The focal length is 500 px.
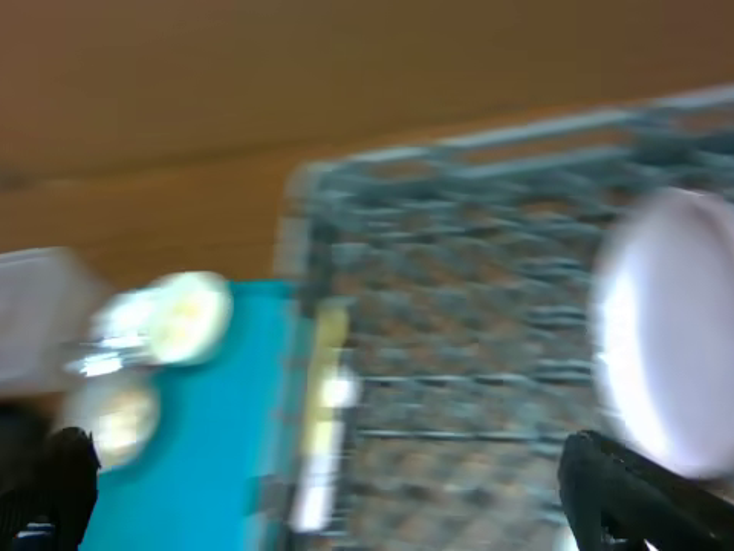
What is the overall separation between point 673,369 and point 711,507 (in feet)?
1.116

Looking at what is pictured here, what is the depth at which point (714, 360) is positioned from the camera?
326mm

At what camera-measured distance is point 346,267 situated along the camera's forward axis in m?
0.574

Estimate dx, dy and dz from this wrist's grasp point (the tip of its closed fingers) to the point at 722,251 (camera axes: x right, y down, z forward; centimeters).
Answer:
(22.0, -4.9, 21.9)

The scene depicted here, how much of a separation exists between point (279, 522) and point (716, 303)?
1.173 ft

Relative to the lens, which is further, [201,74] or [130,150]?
[130,150]

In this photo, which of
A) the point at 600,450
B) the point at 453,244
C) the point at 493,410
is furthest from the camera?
the point at 453,244

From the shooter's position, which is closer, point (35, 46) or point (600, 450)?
point (600, 450)

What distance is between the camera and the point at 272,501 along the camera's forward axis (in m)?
0.408

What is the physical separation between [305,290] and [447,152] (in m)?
0.200

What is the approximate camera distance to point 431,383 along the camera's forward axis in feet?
1.578

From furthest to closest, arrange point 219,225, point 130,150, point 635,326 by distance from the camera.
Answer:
1. point 130,150
2. point 219,225
3. point 635,326

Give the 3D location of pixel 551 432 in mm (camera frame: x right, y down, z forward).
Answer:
(154, 132, 430)

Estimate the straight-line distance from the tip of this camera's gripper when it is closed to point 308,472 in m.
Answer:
0.385

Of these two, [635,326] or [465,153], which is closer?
[635,326]

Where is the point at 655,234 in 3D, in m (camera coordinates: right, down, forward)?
(0.210, -0.030, 0.378)

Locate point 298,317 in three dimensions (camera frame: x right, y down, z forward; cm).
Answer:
(-6.8, 4.1, 48.8)

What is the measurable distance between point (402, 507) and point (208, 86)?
0.554 m

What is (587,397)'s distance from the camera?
43.5 cm

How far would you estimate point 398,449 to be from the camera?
0.465 metres

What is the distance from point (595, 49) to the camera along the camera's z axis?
1.760ft

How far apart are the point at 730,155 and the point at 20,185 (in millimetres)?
1110

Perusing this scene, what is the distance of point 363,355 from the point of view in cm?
51.7

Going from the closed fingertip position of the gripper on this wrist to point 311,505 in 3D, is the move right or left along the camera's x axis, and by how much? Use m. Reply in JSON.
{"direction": "left", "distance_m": 0.041}

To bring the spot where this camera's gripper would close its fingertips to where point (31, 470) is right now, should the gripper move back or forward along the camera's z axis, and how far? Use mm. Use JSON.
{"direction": "back", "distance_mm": 23}

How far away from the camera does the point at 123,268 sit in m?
0.717

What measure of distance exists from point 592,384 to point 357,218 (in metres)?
0.301
